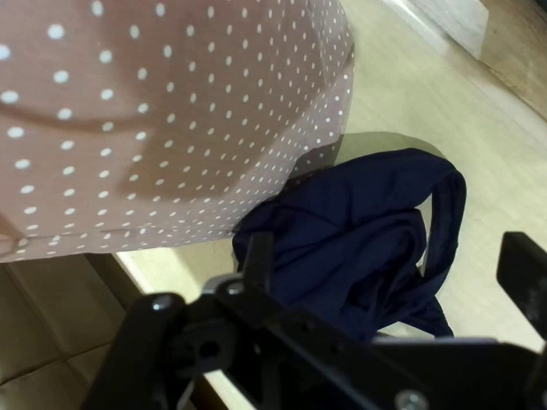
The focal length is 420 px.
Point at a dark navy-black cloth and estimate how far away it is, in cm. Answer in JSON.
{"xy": [345, 225], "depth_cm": 40.0}
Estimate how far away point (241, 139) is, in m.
0.285
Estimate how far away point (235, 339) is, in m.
0.116
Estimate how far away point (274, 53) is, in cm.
26.6
